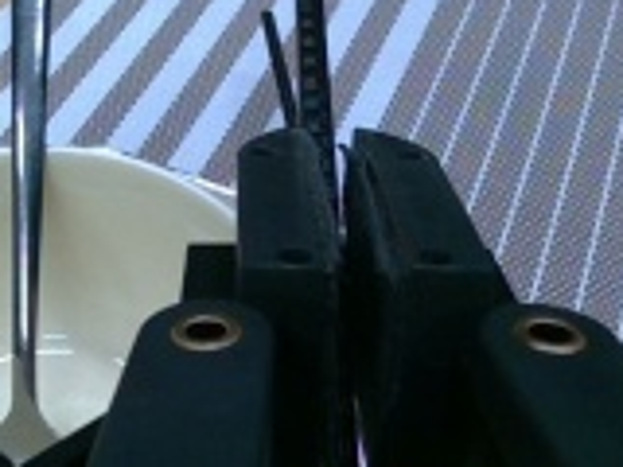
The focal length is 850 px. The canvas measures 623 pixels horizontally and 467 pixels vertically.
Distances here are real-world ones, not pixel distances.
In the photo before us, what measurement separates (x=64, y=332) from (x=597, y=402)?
0.171m

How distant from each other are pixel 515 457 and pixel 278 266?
26 millimetres

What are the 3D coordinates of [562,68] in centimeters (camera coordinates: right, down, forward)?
(9.0, -6.0, 30.8)

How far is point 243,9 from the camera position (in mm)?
317

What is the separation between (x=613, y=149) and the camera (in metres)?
0.287

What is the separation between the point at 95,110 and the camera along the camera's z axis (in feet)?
0.932

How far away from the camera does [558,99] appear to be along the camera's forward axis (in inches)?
11.75

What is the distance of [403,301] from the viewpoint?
7.8 cm

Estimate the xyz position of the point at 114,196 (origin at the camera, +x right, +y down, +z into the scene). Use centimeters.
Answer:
(-4.5, -0.8, 18.9)

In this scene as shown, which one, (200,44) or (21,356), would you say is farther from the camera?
(200,44)

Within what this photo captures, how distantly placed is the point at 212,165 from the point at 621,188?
0.432ft

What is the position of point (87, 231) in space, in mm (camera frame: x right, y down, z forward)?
(-52, -1, 195)

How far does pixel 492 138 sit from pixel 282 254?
218mm

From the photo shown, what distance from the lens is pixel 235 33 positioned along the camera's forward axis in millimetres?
309

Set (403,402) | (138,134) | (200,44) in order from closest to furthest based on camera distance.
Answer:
(403,402)
(138,134)
(200,44)

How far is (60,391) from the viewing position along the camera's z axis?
213mm

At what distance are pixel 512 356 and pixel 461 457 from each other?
1.6cm

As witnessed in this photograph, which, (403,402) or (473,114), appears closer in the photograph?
(403,402)

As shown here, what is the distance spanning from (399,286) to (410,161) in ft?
0.083

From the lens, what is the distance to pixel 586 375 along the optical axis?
6.8cm

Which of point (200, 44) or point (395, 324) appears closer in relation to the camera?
point (395, 324)

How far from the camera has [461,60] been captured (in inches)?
12.09

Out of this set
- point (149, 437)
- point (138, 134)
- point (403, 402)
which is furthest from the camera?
point (138, 134)
